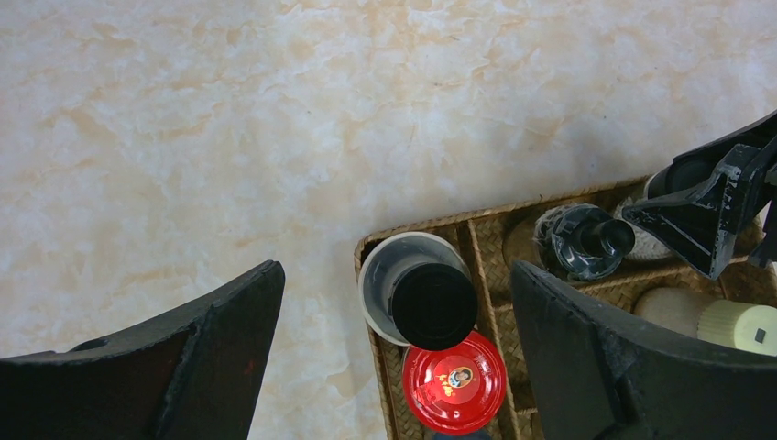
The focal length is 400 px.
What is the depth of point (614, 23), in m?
0.429
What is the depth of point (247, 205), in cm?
39.7
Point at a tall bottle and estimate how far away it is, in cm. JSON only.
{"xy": [584, 240], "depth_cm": 27.3}
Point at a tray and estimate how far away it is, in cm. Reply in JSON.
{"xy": [740, 288], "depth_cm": 37.2}
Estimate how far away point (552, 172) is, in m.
0.407
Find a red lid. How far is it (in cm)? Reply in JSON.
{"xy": [454, 378], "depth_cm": 24.7}
